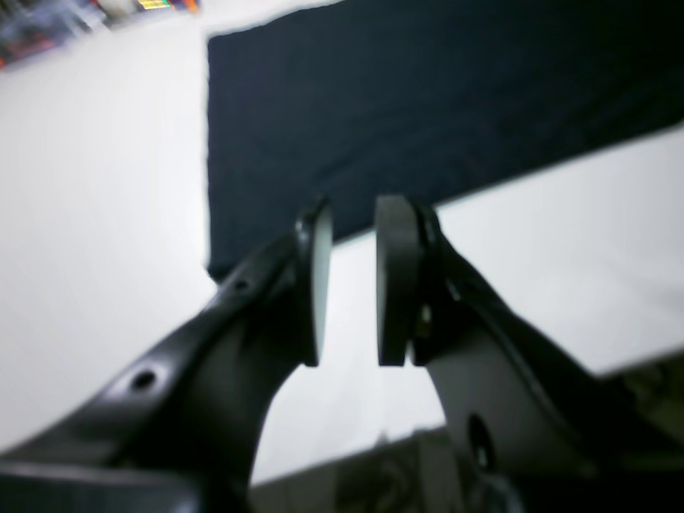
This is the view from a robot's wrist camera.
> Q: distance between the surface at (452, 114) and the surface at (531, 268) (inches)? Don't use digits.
Seven inches
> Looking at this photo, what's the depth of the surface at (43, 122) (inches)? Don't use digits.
Twenty inches
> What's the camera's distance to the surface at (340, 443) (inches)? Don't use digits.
Seven inches
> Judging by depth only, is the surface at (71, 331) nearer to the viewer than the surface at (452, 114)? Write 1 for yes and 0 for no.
1
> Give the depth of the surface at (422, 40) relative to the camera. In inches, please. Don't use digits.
Seventeen inches
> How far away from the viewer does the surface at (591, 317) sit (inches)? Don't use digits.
Seven inches
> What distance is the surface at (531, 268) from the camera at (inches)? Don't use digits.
Nine inches
